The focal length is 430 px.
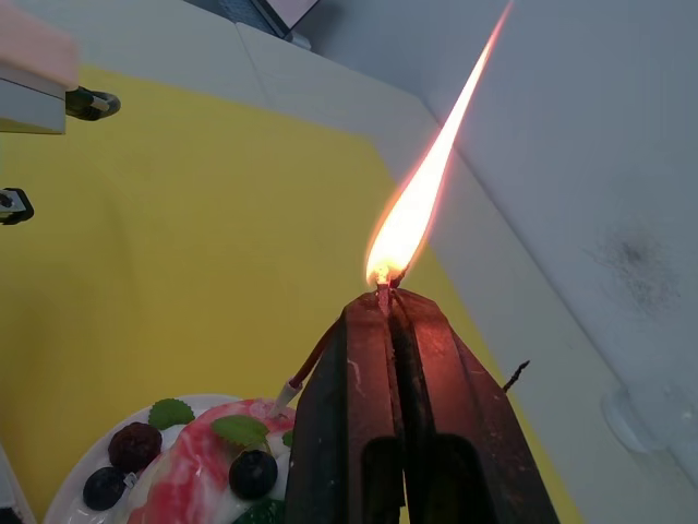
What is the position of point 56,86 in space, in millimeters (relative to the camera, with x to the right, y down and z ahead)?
(-82, -48, 118)

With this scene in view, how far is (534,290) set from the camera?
0.566m

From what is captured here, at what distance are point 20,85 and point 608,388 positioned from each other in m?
0.606

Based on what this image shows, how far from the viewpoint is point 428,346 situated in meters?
0.073

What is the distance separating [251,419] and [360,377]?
9.9cm

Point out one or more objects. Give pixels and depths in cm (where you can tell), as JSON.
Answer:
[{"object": "thin reddish candle", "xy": [309, 369]}, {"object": "burning match", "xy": [384, 293], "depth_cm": 9.4}]

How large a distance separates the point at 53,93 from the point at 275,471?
0.129 metres

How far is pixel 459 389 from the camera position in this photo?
0.067 m

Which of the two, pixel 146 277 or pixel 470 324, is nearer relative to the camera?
pixel 146 277

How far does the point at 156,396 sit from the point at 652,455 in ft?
1.756

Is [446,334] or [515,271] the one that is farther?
[515,271]

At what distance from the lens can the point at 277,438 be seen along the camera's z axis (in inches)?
5.73

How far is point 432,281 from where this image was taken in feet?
1.346

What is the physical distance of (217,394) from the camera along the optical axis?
0.214m

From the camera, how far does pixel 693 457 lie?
0.486 m

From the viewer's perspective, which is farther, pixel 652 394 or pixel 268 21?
pixel 268 21

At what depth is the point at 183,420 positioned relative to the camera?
18.9 cm

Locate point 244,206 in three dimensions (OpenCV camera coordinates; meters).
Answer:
(-0.080, -0.039, 0.327)
